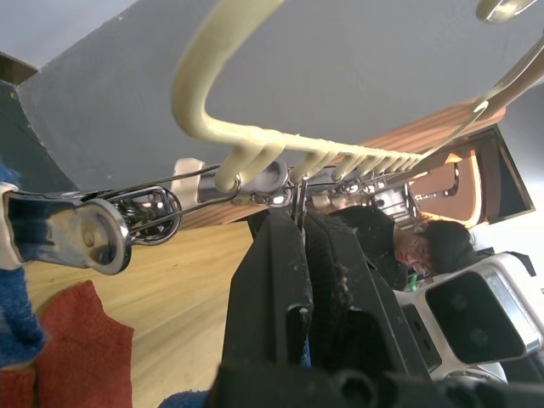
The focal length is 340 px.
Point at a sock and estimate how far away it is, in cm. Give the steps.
Location: (83, 361)
Edge pixels: (47, 344), (131, 344)
Size in pixels = 131 − 47 = 84 px
Real size ≈ 7.5 cm
Depth = focal length × real size ÷ size in pixels = 340 × 7.5 ÷ 84 = 30.4 cm
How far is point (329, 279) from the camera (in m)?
0.069
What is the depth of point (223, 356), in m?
0.061
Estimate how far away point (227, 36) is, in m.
0.076
